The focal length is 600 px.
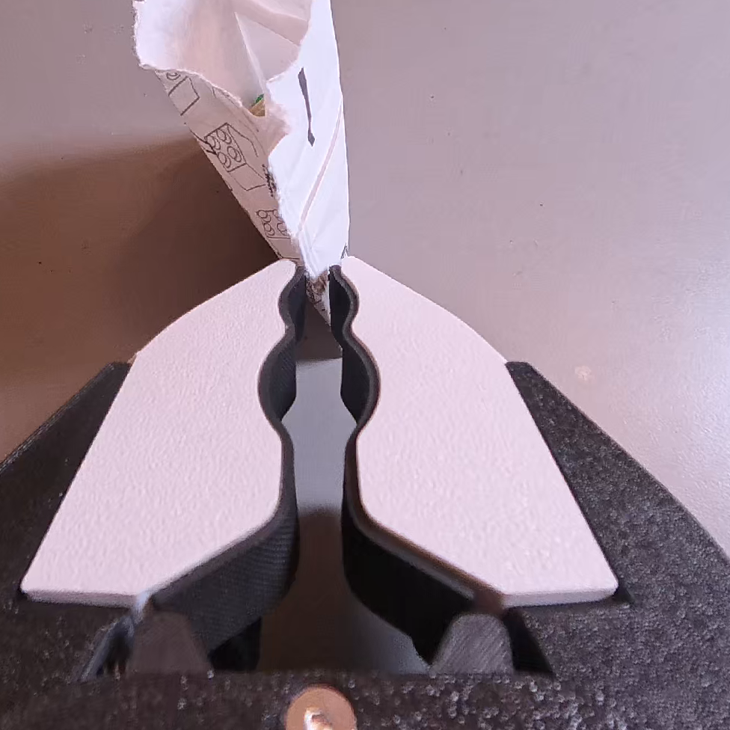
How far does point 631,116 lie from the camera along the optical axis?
0.20 meters

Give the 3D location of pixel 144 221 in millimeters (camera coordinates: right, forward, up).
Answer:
(-73, 189, 48)

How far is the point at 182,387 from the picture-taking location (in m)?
0.09

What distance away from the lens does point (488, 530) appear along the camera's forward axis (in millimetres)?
74

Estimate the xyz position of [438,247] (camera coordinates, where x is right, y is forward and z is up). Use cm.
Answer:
(2.2, 18.2, 3.7)

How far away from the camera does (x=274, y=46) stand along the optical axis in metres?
0.13

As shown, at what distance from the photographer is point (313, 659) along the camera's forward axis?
0.15 meters

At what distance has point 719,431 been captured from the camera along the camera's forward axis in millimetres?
162

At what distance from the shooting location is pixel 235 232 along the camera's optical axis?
186mm

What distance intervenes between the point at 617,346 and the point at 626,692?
12.3 cm

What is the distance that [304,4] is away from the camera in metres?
0.12

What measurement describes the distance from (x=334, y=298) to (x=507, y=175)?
9.9 centimetres

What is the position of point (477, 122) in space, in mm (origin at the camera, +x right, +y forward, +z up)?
(37, 198, 83)

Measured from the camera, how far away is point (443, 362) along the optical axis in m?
0.10

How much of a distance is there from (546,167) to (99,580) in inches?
6.89
